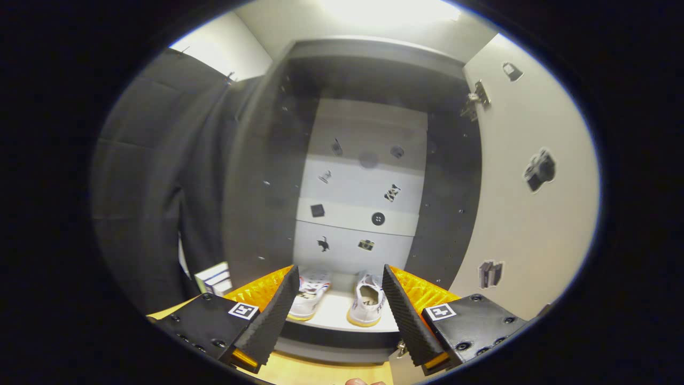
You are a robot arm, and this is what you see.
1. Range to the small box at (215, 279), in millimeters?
338
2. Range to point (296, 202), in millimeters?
467
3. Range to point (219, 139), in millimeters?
542
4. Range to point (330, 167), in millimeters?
482
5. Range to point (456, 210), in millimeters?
278
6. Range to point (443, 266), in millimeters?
277
